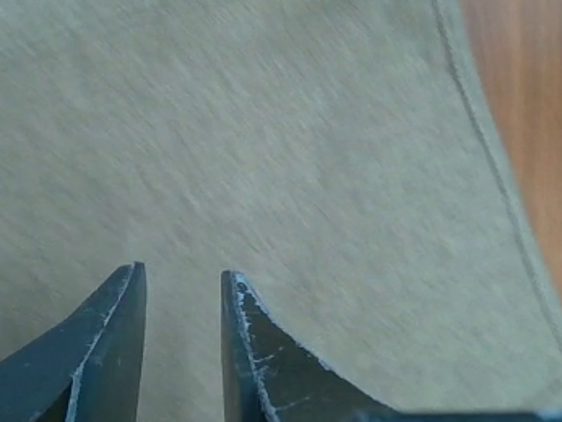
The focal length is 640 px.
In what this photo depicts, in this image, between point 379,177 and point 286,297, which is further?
point 379,177

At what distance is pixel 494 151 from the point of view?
300 mm

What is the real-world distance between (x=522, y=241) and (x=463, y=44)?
9.4 cm

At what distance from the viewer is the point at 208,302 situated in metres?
0.216

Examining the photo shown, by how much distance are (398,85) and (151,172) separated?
123mm

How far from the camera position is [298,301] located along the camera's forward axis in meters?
0.235

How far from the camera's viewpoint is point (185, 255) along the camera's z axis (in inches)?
8.43

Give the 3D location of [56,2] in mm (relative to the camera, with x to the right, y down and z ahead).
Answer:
(-77, -71, 207)

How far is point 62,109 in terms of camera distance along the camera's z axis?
20.2 cm

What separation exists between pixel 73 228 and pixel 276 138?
85 mm

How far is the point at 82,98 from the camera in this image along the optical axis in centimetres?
20.6

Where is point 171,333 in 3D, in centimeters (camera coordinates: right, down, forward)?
(-3.6, 4.0, 20.7)

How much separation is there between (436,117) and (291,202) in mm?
88

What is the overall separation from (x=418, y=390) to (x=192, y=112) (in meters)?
0.139

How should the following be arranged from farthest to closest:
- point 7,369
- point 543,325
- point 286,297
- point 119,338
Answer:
point 543,325 → point 286,297 → point 119,338 → point 7,369

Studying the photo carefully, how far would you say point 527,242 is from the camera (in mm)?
302

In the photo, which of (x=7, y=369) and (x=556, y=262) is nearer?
(x=7, y=369)

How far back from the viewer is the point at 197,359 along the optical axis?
0.691ft

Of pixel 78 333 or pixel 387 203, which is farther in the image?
pixel 387 203

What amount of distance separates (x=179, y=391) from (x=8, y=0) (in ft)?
0.462

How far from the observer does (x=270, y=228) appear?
0.765 feet

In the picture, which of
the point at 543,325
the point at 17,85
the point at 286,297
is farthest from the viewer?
the point at 543,325

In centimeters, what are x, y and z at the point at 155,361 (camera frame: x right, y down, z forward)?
(-4.1, 4.8, 20.3)
